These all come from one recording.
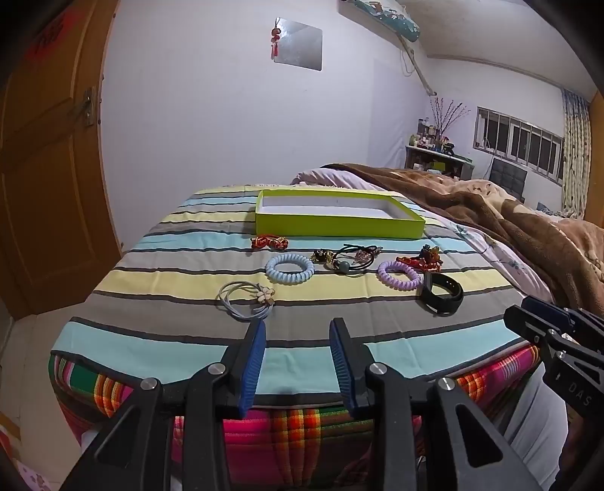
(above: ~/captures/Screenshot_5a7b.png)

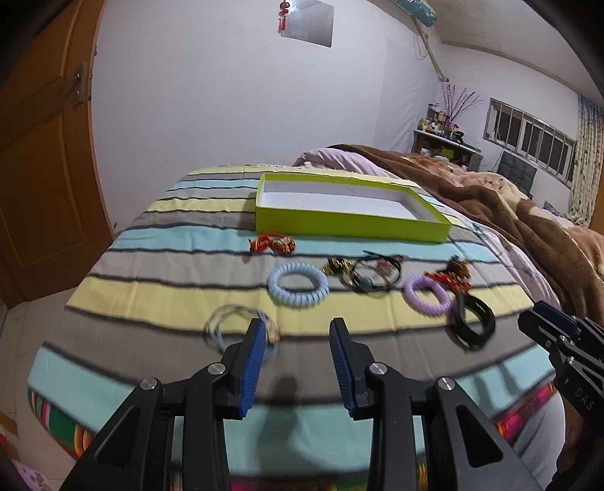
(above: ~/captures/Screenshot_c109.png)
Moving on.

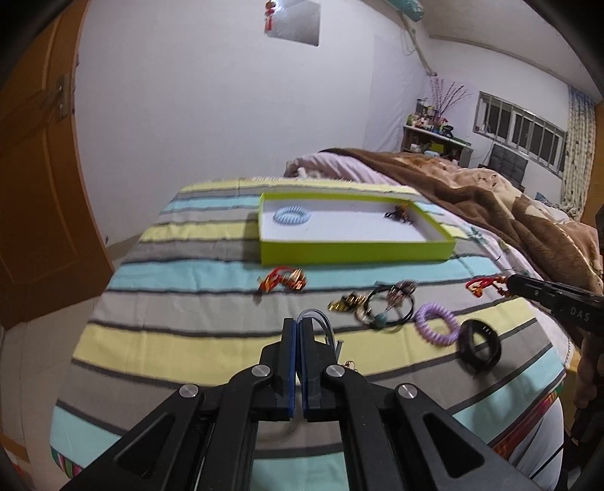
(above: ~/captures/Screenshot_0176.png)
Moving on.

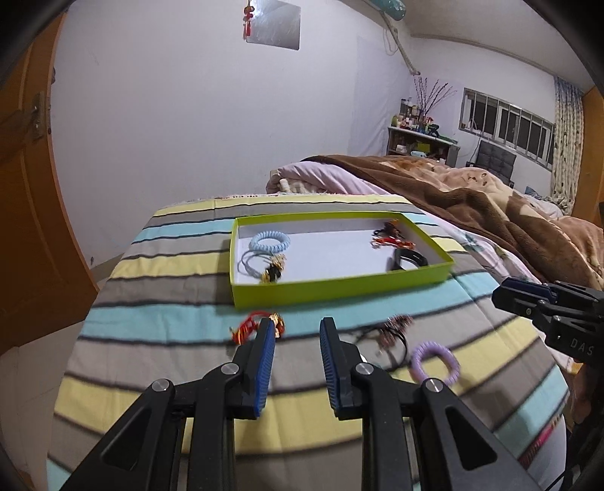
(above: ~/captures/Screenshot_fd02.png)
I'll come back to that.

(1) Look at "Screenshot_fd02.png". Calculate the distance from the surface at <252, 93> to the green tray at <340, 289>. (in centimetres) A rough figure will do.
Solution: roughly 136 centimetres
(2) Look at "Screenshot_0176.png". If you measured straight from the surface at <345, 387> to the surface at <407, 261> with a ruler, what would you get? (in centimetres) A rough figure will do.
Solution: roughly 27 centimetres
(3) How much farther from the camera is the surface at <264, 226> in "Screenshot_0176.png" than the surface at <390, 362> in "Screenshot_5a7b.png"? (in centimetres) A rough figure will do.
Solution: 18 centimetres
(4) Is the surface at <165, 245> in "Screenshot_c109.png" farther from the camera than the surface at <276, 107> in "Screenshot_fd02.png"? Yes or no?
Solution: no
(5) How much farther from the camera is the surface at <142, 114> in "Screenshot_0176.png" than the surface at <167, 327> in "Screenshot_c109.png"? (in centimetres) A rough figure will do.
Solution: 62 centimetres
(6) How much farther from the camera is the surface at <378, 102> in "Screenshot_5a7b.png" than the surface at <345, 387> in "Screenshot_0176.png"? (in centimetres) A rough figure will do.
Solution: 161 centimetres
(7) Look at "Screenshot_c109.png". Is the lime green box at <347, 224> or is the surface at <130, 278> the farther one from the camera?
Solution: the lime green box at <347, 224>
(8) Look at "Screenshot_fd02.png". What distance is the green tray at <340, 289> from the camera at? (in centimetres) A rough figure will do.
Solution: roughly 24 centimetres
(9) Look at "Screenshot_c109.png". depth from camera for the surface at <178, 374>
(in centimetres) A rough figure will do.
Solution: roughly 13 centimetres
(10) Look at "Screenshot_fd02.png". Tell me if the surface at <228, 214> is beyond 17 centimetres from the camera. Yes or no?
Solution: yes
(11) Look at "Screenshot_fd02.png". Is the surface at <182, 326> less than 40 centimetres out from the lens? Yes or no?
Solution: yes
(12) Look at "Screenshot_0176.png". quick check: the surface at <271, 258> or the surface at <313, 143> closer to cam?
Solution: the surface at <271, 258>
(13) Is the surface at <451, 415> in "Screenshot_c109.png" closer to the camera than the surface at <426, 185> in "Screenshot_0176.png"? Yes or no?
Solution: yes
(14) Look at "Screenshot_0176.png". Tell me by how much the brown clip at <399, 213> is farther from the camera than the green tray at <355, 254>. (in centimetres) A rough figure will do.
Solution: roughly 11 centimetres
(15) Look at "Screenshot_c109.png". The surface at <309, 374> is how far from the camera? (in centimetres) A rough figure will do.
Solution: roughly 14 centimetres
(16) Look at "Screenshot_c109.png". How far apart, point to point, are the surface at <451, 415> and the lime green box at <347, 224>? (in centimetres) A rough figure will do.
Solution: roughly 25 centimetres
